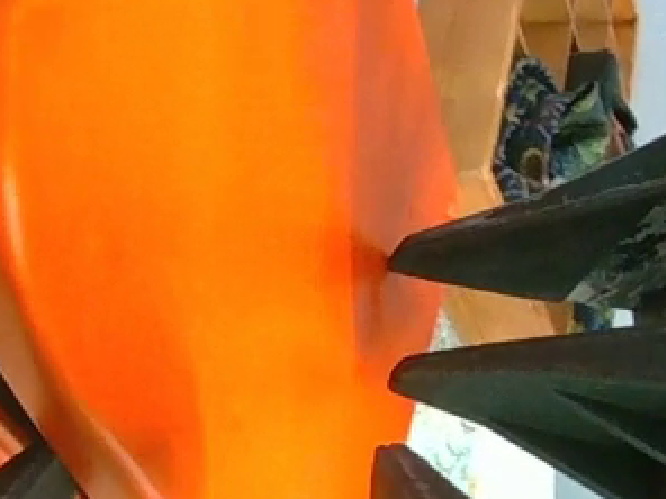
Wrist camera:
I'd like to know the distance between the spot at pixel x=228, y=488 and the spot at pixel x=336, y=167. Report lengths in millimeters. 87mm
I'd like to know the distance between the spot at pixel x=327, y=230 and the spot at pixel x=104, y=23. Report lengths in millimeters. 95mm
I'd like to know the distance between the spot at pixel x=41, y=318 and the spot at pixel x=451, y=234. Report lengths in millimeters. 161mm
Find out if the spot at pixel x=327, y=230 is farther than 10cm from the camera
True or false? True
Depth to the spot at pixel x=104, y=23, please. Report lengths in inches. 5.2in
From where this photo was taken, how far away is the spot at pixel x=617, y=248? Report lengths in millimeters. 265mm
